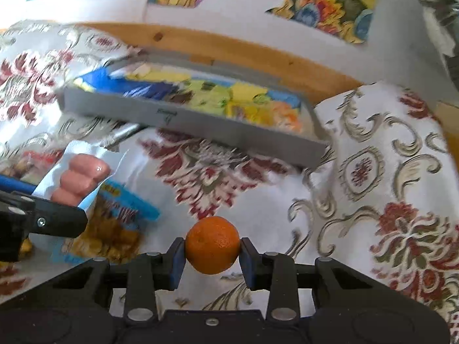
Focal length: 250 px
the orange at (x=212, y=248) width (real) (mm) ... 32
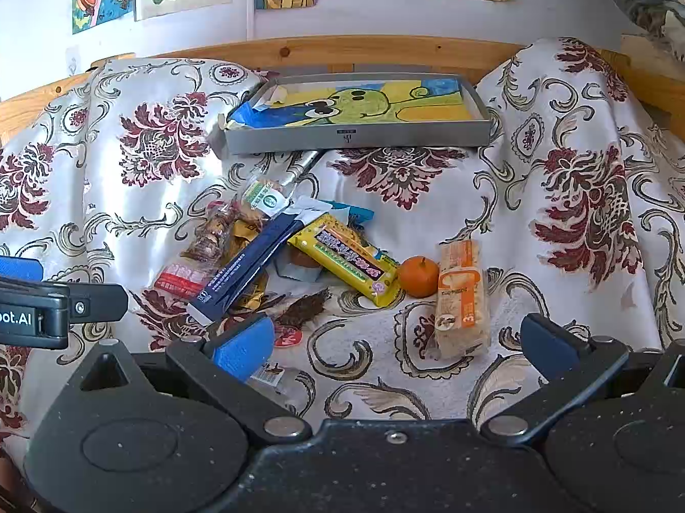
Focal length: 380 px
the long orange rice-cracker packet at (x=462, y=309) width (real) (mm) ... 35
